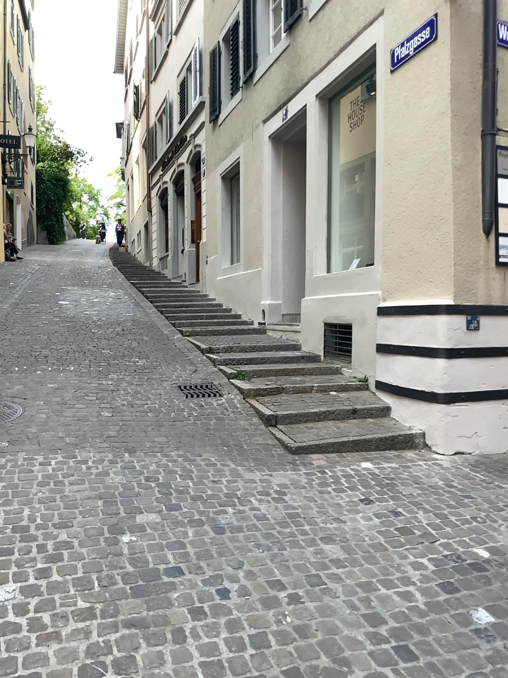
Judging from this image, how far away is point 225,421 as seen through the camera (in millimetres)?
4762

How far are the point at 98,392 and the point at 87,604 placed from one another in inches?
115

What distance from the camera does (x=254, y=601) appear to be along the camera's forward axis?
2.34 m

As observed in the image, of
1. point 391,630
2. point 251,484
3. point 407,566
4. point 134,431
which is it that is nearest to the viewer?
point 391,630

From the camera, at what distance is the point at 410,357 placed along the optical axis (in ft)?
15.4

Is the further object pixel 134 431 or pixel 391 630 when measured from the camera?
pixel 134 431

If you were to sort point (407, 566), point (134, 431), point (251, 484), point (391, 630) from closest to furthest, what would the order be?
point (391, 630) < point (407, 566) < point (251, 484) < point (134, 431)

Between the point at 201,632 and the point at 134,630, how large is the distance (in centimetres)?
25

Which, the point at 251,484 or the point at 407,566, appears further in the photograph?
the point at 251,484

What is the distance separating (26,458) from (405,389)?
2.98 meters

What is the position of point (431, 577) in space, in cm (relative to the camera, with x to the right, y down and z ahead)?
(83, 114, 262)

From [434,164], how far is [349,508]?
119 inches

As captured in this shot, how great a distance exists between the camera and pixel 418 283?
191 inches

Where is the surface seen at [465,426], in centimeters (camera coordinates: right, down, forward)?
(171, 76, 453)

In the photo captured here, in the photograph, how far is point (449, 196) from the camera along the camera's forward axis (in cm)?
462

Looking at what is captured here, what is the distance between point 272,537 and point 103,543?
33.2 inches

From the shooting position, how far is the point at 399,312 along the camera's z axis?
4801 mm

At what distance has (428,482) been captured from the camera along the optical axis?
3.81 meters

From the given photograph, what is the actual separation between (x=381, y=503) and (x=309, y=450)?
3.06 feet

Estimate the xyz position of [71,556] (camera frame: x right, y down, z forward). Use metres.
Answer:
(-0.81, 1.00, 2.52)

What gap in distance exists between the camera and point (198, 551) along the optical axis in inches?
105

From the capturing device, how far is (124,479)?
336 centimetres
